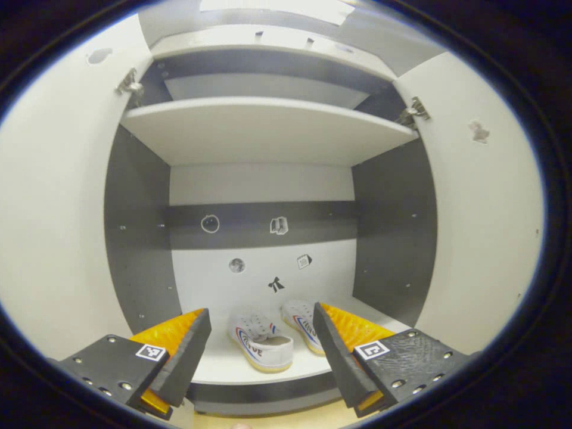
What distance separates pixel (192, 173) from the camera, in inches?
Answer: Approx. 13.1 inches.
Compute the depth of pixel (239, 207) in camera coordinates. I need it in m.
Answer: Approx. 0.359 meters.
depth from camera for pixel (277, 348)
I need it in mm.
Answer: Approx. 217 millimeters.
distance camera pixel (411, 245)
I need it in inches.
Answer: Approx. 11.5 inches.
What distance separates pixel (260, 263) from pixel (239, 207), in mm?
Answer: Approx. 133 millimeters.
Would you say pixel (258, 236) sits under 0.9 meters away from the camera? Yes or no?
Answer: Yes.
